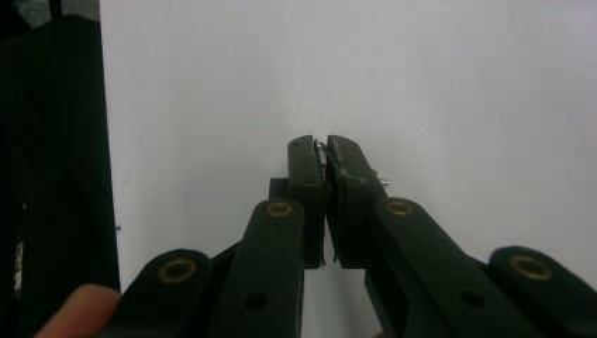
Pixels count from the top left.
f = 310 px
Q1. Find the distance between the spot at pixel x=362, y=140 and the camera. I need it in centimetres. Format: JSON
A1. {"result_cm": 12.5}

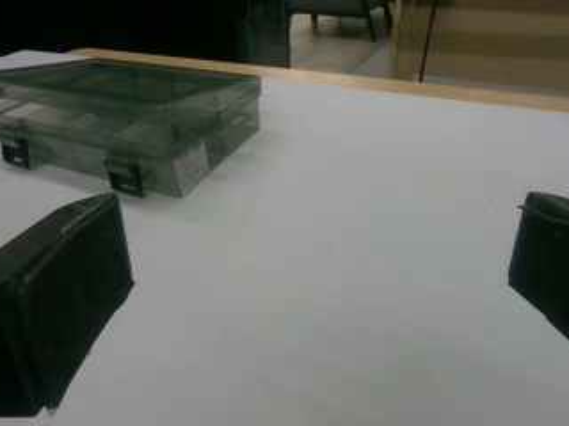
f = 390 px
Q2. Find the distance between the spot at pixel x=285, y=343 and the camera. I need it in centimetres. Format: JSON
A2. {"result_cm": 18.0}

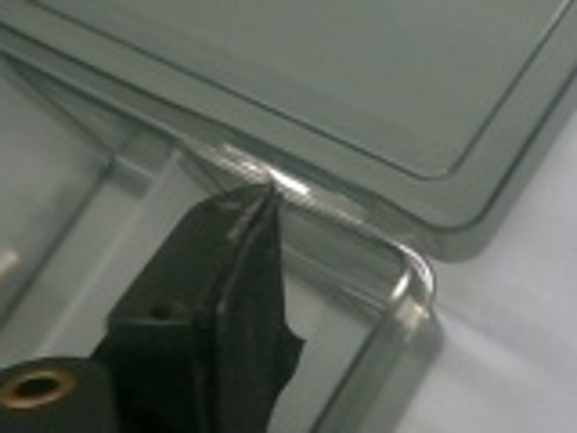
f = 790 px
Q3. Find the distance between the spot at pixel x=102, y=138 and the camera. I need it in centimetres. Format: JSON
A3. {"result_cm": 19.6}

